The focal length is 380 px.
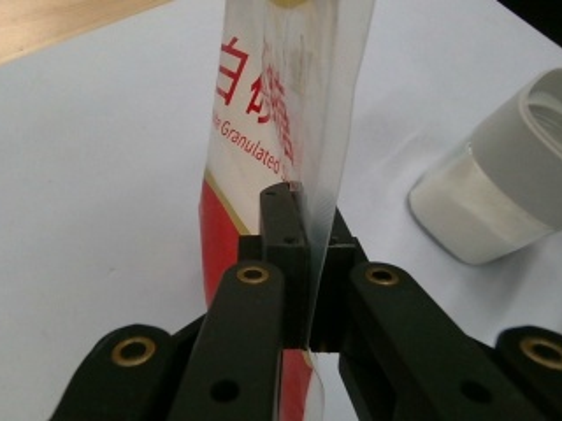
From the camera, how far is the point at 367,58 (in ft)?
1.134

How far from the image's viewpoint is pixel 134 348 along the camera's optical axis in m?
0.059

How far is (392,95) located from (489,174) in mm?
142

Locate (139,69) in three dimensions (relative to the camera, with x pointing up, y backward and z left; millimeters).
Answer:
(102, -269, 102)

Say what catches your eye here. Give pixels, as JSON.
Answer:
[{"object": "sugar bag", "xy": [281, 113]}]

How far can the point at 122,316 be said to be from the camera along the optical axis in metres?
0.192

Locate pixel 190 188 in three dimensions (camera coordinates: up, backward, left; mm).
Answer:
(14, -238, 57)

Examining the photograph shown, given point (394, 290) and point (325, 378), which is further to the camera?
point (325, 378)

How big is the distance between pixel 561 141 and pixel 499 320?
118mm

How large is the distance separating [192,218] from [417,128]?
7.97 inches

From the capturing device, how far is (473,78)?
37.5 centimetres

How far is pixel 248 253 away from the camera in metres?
0.094

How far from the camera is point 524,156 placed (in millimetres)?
197

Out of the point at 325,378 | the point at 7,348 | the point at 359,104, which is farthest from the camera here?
the point at 359,104

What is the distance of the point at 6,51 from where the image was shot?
0.267 metres

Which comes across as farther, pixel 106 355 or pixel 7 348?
pixel 7 348

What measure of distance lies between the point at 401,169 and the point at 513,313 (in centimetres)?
12.4

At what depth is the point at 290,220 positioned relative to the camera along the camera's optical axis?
9.4 cm
